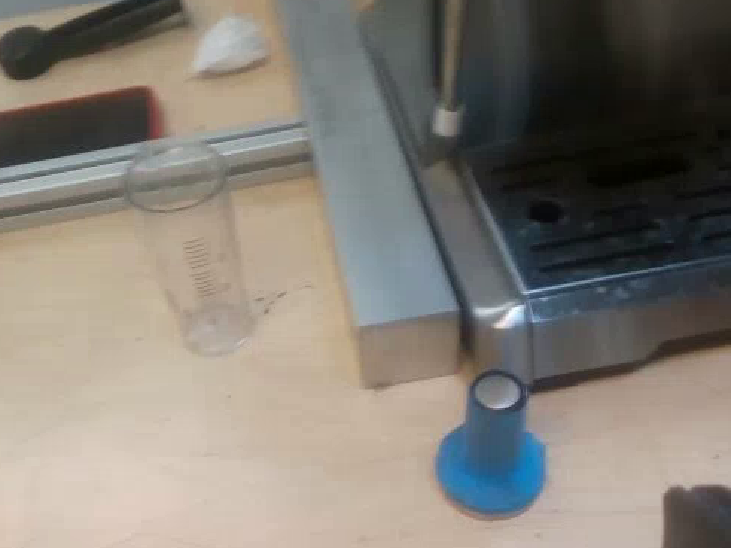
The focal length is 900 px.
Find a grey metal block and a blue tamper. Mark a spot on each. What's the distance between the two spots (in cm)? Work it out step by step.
Grey metal block: pixel (368, 204), depth: about 49.8 cm
Blue tamper: pixel (493, 462), depth: about 40.4 cm
Gap across the image: about 13.9 cm
Depth gap = 49.8 - 40.4 = 9.4 cm
Total distance = sqrt(gap across the image^2 + depth gap^2) = sqrt(13.9^2 + 9.4^2) = 16.8 cm
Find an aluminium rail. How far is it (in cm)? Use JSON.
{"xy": [0, 189], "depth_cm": 59.4}
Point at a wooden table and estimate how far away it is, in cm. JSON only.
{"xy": [151, 547], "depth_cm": 43.6}
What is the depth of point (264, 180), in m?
0.603
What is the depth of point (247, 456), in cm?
46.3
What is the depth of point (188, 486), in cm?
45.7
